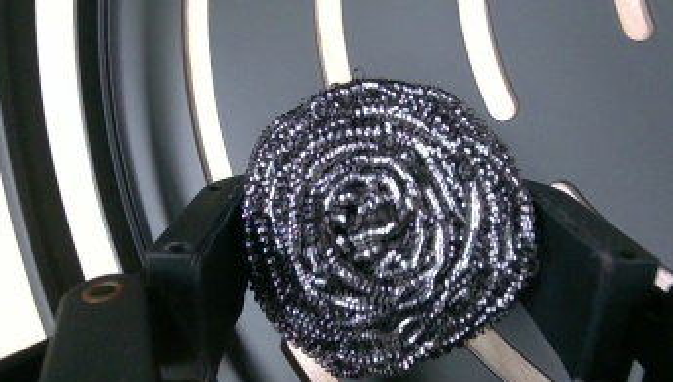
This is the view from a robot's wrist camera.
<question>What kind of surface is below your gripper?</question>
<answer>A dark grey surface with long curved slots</answer>
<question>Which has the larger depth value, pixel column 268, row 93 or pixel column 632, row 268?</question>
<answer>pixel column 268, row 93</answer>
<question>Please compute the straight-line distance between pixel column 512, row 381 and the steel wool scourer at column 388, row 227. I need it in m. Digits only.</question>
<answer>0.075</answer>
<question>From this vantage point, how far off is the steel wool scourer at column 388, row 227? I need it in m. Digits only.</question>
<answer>0.064</answer>
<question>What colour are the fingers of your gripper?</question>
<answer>They are black.</answer>
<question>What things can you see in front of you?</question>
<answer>A metal scourer and your gripper's fingers</answer>
